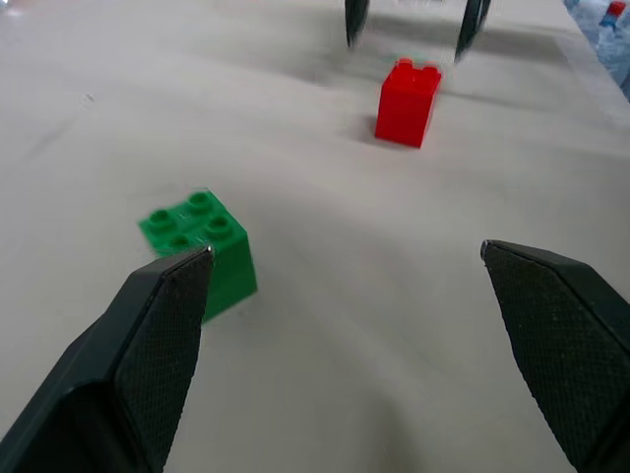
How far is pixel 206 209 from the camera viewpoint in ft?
0.493

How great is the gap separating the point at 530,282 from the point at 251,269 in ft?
0.346

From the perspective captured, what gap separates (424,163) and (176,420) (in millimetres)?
203

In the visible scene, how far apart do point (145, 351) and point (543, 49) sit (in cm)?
42.8

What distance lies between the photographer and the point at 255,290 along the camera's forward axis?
0.551 feet

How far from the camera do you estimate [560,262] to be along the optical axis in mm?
76

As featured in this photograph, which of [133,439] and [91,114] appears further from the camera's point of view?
[91,114]

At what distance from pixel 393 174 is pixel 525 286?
0.152 metres

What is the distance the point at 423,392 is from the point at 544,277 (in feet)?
0.226

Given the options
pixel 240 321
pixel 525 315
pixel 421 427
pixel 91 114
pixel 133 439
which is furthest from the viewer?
pixel 91 114

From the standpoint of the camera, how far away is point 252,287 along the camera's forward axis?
166mm

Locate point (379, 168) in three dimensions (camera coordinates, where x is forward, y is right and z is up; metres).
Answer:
(0.231, 0.038, 0.041)

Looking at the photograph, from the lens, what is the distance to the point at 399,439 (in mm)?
119

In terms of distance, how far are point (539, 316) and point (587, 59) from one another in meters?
0.381

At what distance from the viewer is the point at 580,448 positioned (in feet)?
0.214

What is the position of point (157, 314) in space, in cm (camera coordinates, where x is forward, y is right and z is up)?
(6.7, -2.7, -1.3)

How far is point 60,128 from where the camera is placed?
258 millimetres

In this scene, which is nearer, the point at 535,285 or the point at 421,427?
the point at 535,285

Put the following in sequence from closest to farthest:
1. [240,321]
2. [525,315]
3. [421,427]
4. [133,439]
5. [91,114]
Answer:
[133,439] < [525,315] < [421,427] < [240,321] < [91,114]

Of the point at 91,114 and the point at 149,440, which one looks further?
the point at 91,114

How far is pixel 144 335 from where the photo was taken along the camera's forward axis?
0.063 meters

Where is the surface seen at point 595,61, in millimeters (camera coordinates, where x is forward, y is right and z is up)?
(345, 250, 158)

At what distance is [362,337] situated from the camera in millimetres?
148
